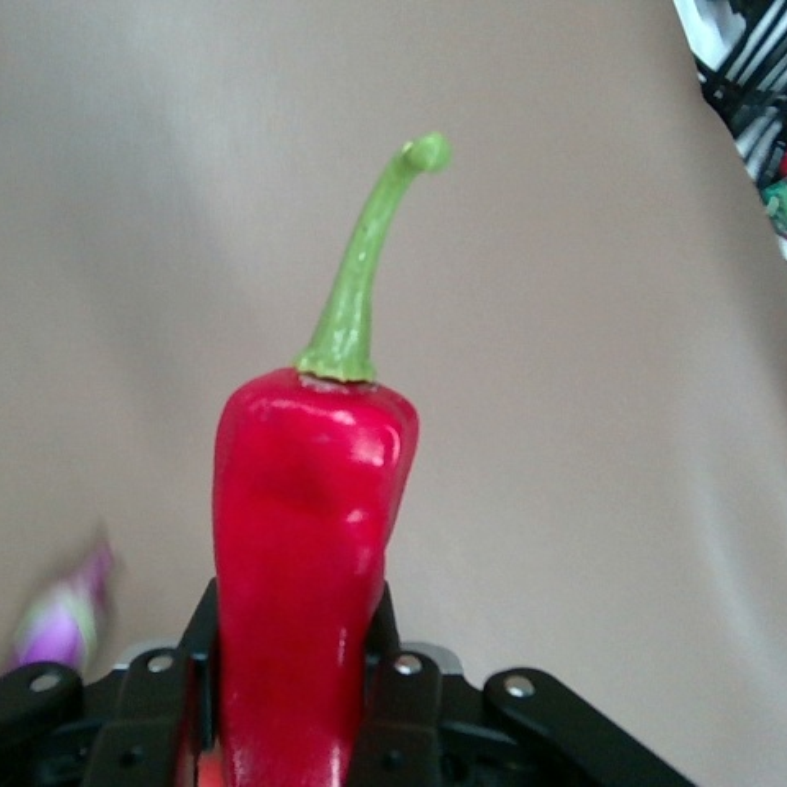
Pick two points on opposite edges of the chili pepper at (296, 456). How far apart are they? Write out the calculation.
Physical size ≈ 3.6 cm
Edges: (215, 447), (409, 469)
Size in pixels = √((409 - 215)² + (469 - 447)²) = 195 px
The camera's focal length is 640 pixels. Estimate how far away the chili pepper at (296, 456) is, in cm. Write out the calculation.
Distance from the camera = focal length × physical size / size in pixels = 640 × 3.6 / 195 = 11.8 cm
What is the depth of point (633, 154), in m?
0.404
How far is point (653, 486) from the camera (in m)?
0.410
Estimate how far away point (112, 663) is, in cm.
38.7
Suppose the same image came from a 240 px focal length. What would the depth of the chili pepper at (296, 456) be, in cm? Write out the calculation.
Distance from the camera = focal length × physical size / size in pixels = 240 × 3.6 / 195 = 4.4 cm
